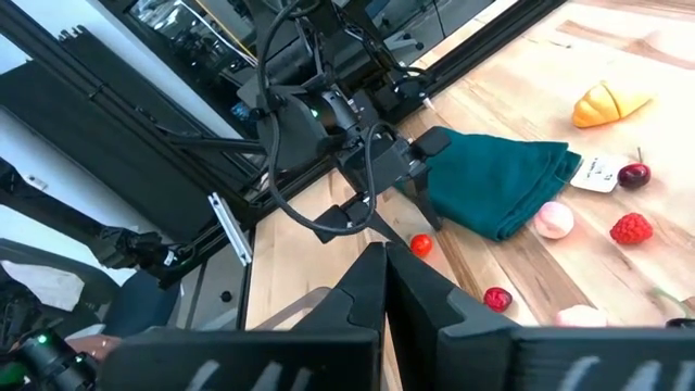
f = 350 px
Which is nearer to us in this shot, the surface at x=432, y=133 or the surface at x=536, y=48?
Answer: the surface at x=432, y=133
Depth estimate for the surface at x=536, y=163, please.
Answer: about 382 mm
Is the surface at x=450, y=160 farther from the camera than the surface at x=518, y=311?
Answer: yes
Give me the range from the camera to the surface at x=280, y=212.
Answer: about 704 mm
Is the surface at x=633, y=225 in excess of 700 mm from the lens?
Answer: no
